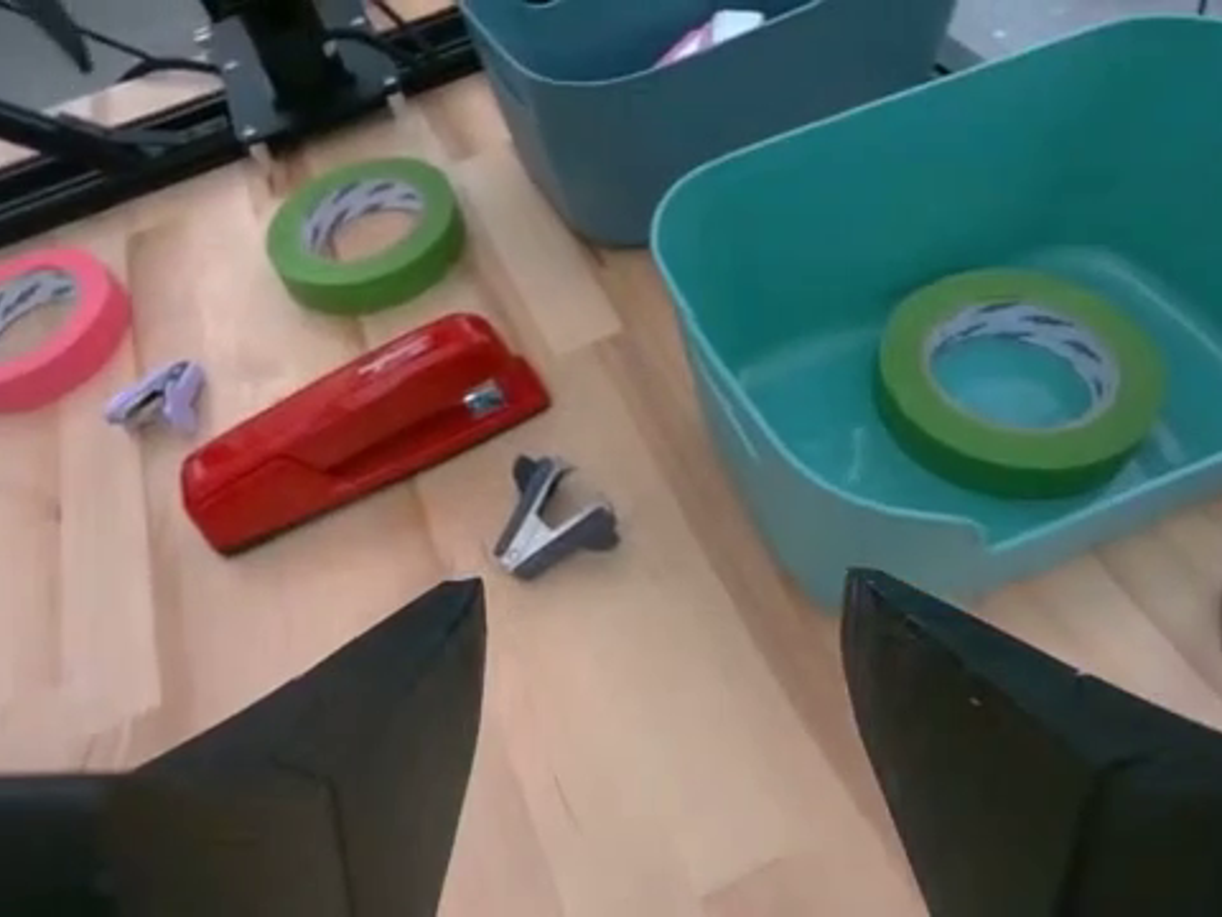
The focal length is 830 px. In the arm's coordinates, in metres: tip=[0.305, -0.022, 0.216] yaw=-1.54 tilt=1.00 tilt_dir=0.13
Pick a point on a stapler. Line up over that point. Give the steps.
Stapler: at (439, 390)
Going straight down, the gripper lands at: (726, 897)
Offset right in the picture ≈ -0.116 m
Offset up in the picture ≈ 0.212 m
Picture right, in the arm's axes = (cos(yaw), sin(yaw)) = (cos(-1.54), sin(-1.54)) = (0.031, -1.000)
Picture up, in the arm's axes = (-sin(yaw), cos(yaw)) = (1.000, 0.031)
Move = offset right * picture right + offset up * picture up = -0.116 * (0.031, -1.000) + 0.212 * (1.000, 0.031) = (0.208, 0.123) m
New position = tip + move = (0.305, -0.022) + (0.208, 0.123) = (0.513, 0.101) m
Distance to move = sqrt(0.208^2 + 0.123^2) = 0.242 m
Lined up to begin with (within 0.02 m)? 0.242 >= 0.02, so no
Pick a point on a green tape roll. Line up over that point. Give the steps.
Green tape roll: at (1022, 306)
Going straight down, the gripper lands at: (726, 897)
Offset right in the picture ≈ 0.166 m
Offset up in the picture ≈ 0.248 m
Picture right, in the arm's axes = (cos(yaw), sin(yaw)) = (cos(-1.54), sin(-1.54)) = (0.031, -1.000)
Picture up, in the arm's axes = (-sin(yaw), cos(yaw)) = (1.000, 0.031)
Move = offset right * picture right + offset up * picture up = 0.166 * (0.031, -1.000) + 0.248 * (1.000, 0.031) = (0.253, -0.158) m
New position = tip + move = (0.305, -0.022) + (0.253, -0.158) = (0.558, -0.180) m
Distance to move = sqrt(0.253^2 + (-0.158)^2) = 0.298 m
Lined up to begin with (within 0.02 m)? 0.298 >= 0.02, so no
